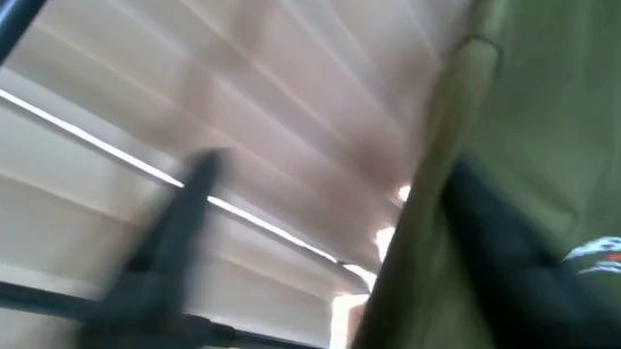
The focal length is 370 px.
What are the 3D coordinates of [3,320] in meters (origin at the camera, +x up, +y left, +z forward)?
(-0.232, 0.489, 0.562)

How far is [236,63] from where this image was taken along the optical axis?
0.649m

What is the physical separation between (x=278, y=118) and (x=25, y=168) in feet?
1.430

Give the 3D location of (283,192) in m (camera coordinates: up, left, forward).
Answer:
(-0.040, 0.064, 0.836)

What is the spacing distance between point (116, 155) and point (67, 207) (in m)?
0.108

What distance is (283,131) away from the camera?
77.8 cm

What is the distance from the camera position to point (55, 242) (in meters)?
0.558

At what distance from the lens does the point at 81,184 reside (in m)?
0.562

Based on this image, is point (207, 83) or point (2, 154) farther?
point (207, 83)

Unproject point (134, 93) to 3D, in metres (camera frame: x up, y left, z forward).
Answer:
(0.124, 0.271, 0.552)

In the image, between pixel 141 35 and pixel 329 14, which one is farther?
pixel 329 14

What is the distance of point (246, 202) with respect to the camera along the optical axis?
770 millimetres

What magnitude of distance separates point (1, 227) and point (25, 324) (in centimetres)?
19.2

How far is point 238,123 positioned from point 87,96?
0.262m

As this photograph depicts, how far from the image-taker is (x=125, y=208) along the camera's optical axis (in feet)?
2.026

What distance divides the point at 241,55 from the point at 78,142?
0.984 ft

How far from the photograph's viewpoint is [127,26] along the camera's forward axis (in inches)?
20.81

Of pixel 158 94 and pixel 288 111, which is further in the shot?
pixel 288 111

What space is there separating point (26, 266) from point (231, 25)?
19.89 inches

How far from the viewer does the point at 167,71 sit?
0.585 metres

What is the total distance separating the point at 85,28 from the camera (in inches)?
19.33
